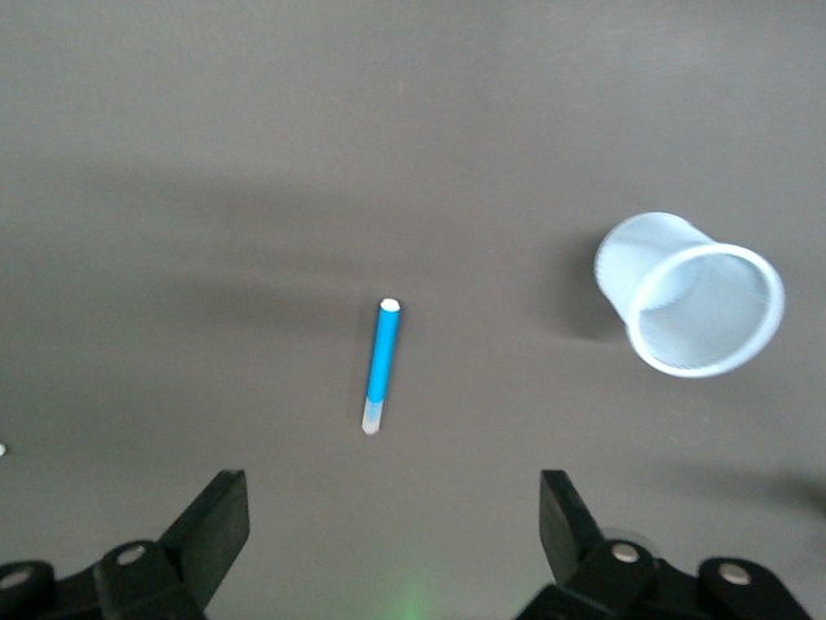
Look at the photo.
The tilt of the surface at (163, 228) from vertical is 90°.
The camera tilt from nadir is 24°.
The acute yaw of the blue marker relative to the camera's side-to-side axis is 80°.
